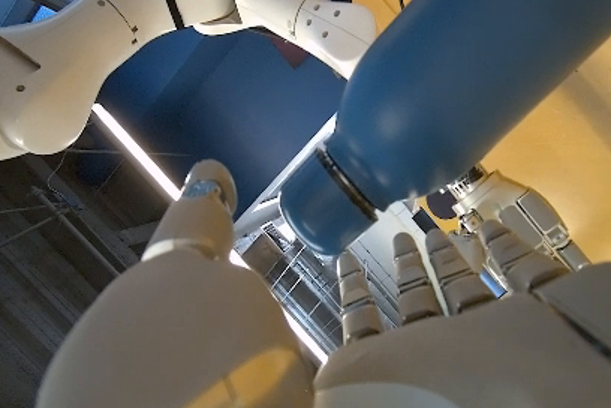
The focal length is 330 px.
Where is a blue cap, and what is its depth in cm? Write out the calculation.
Location: (330, 221)
Opposite edges: (294, 232), (342, 189)
Span in pixels = √((342 - 294)² + (232 - 189)²) = 64 px
Actual span ≈ 2.7 cm
Distance from the camera = focal length · actual span / span in pixels = 330 · 2.7 / 64 = 13.9 cm
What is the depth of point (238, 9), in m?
0.485
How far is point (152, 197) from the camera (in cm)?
367.9
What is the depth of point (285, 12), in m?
0.443
